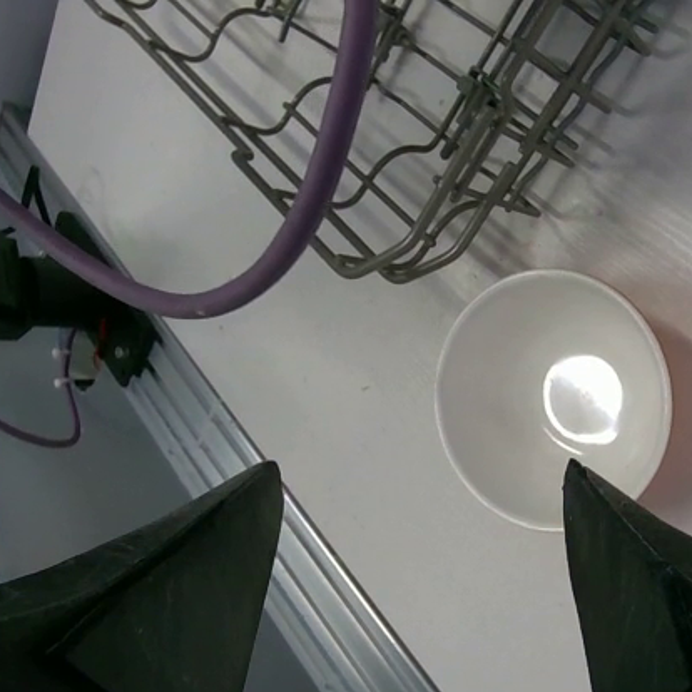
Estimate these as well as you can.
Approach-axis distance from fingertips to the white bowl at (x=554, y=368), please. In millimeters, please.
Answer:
154 millimeters
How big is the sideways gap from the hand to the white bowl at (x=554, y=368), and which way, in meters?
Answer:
right by 0.063 meters
